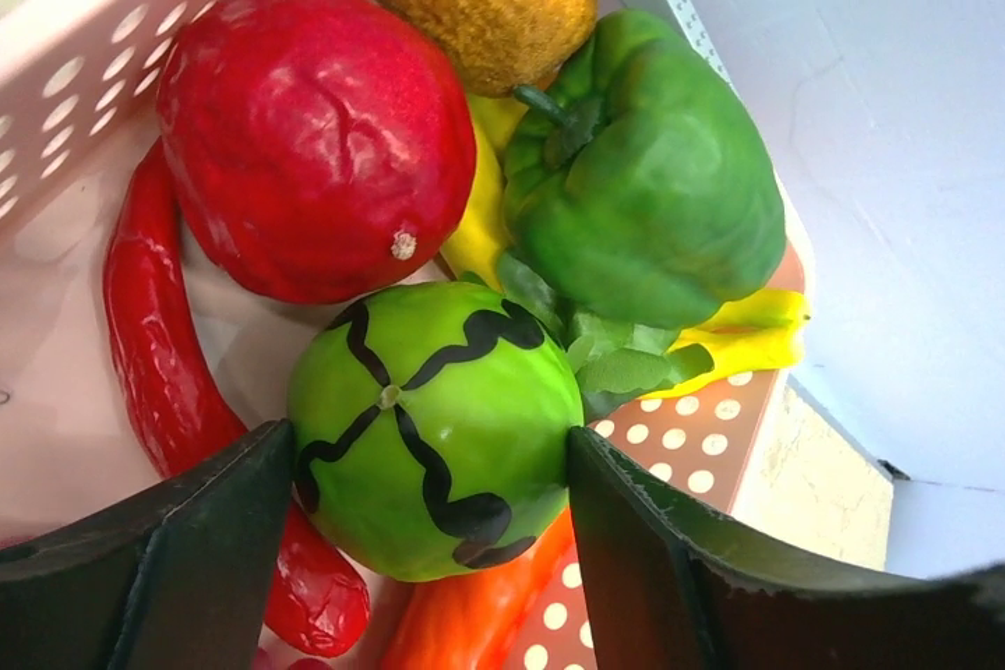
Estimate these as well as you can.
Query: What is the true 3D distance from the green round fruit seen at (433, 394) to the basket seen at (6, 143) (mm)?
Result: 86 mm
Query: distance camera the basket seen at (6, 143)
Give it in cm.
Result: 9.5 cm
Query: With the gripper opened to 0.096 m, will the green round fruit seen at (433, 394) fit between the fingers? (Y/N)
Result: Y
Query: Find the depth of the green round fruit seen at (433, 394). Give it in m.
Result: 0.128 m
